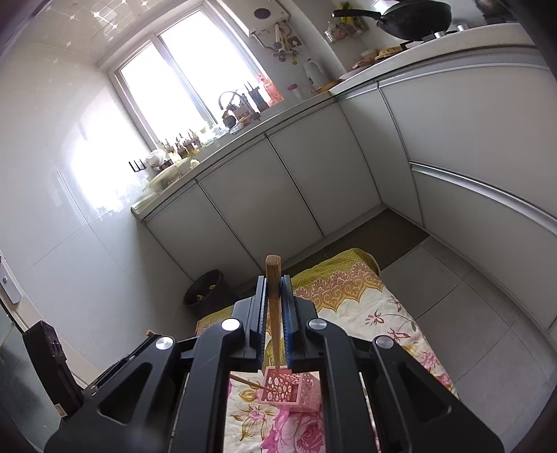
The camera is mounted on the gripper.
estimated depth of pixel (286, 61)	48.2 inches
measured depth of pixel (355, 321)	17.0 inches
true distance pixel (279, 287) to pixel (258, 150)	37.8 inches
depth to pixel (279, 287)	4.7 inches
pixel (407, 267) vs pixel (258, 150) farther	Pixel (258, 150)
true distance pixel (286, 61) to pixel (214, 310)	66.8 inches
